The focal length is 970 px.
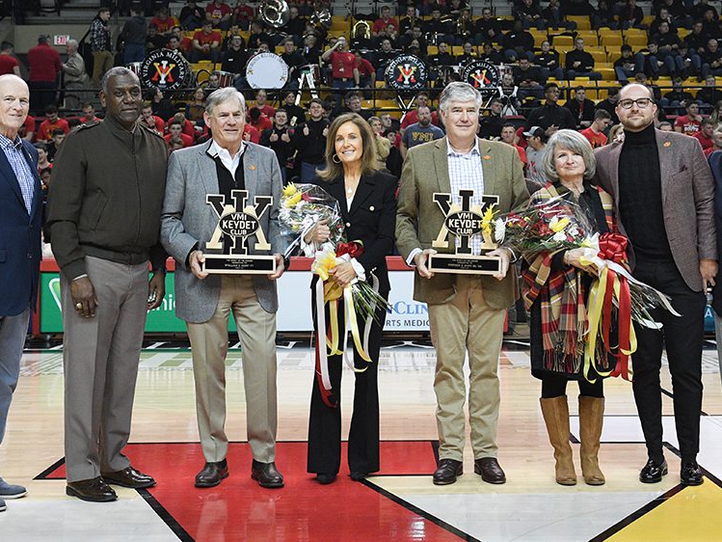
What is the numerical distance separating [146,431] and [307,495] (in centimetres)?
175

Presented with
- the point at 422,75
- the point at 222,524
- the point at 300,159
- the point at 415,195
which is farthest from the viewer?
the point at 422,75

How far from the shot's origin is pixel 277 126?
12384 mm

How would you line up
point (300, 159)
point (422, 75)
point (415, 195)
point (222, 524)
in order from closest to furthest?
point (222, 524), point (415, 195), point (300, 159), point (422, 75)

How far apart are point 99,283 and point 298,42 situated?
1239 centimetres

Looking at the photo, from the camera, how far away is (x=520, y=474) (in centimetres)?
477

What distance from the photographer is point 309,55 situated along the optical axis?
15.3 m

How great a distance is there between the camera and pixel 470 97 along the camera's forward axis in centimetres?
459

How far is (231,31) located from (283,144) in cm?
473

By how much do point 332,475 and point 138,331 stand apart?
114 cm

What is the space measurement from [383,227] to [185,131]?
27.0ft

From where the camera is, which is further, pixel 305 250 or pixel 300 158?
pixel 300 158

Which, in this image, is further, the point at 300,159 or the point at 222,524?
the point at 300,159

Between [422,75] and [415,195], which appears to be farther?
[422,75]

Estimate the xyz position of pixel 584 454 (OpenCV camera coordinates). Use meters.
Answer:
(1.07, 0.87, 4.59)

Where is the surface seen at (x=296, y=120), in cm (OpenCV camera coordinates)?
(-86, -201, 1295)

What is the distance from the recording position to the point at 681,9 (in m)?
18.7

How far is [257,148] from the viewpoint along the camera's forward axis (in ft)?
15.3

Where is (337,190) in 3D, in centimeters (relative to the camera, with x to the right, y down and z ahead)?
(-11, -39, 468)

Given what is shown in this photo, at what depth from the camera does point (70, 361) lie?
172 inches

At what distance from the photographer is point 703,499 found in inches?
170

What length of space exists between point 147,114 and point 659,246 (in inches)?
360

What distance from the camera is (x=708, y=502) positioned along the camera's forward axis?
4250 mm
